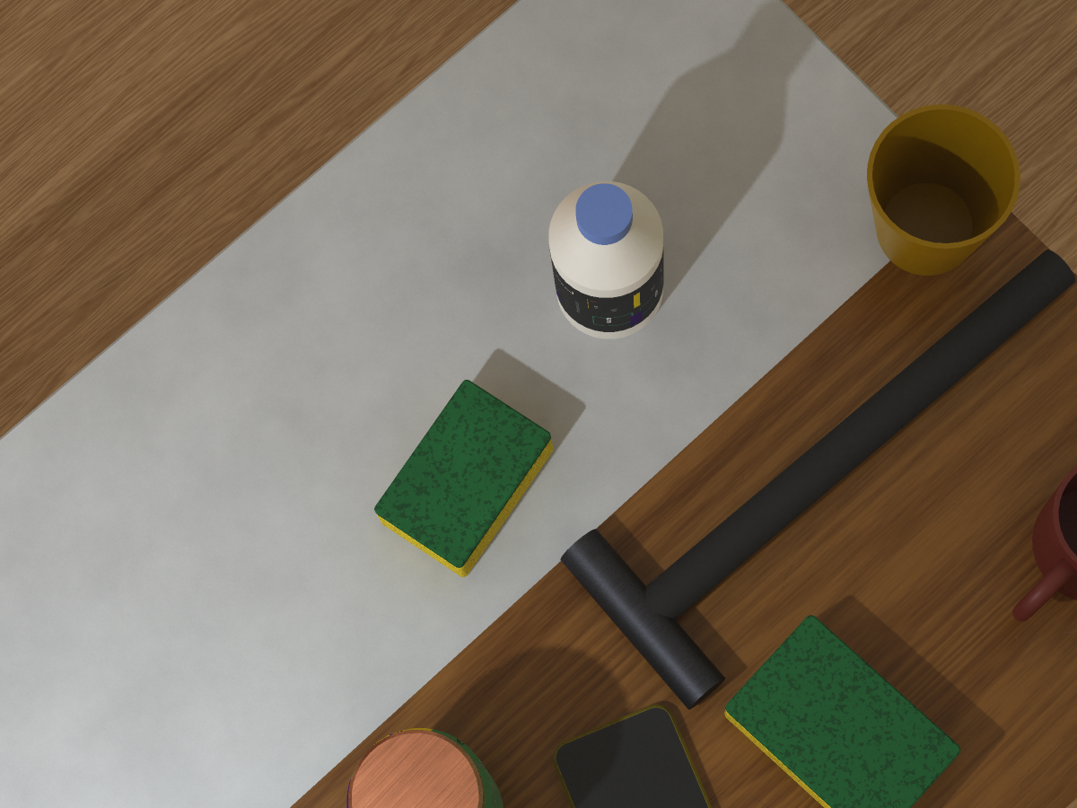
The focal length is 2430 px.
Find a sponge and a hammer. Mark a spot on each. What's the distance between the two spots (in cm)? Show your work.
Sponge: at (464, 478), depth ≈ 135.7 cm
Hammer: at (796, 488), depth ≈ 135.5 cm
Offset in the image plane ≈ 18.5 cm
Depth offset = 135.7 − 135.5 = 0.2 cm
Total distance = √(offset in the image plane² + depth offset²) = √(18.5² + 0.2²) = 18.5 cm
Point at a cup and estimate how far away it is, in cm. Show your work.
Position in the image: (940, 186)
Opposite edges: (878, 238), (996, 126)
Apparent size = √((996 − 878)² + (238 − 126)²) = 163 px
True size ≈ 9.0 cm
Depth = focal length × true size / apparent size = 2430 × 9.0 / 163 = 134.2 cm
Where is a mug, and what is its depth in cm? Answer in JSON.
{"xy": [1054, 549], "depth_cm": 131.0}
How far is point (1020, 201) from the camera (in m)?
2.15
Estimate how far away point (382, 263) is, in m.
1.43
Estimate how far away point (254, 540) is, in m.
1.39
